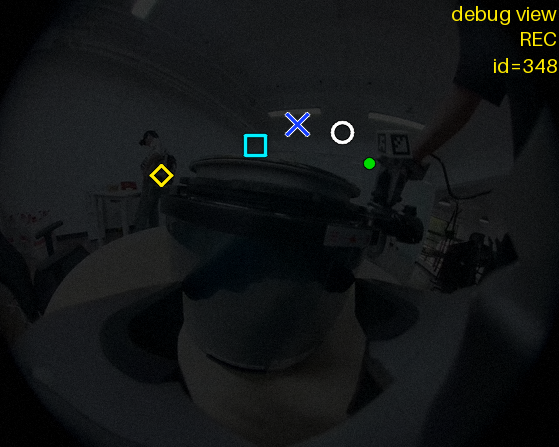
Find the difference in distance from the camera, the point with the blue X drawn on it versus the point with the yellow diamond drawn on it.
2.40 metres
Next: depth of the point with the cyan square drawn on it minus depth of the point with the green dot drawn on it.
1.28 metres
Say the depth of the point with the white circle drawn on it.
3.21 metres
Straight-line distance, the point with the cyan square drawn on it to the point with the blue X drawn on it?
1.64 metres
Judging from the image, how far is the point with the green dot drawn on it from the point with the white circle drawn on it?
1.22 metres
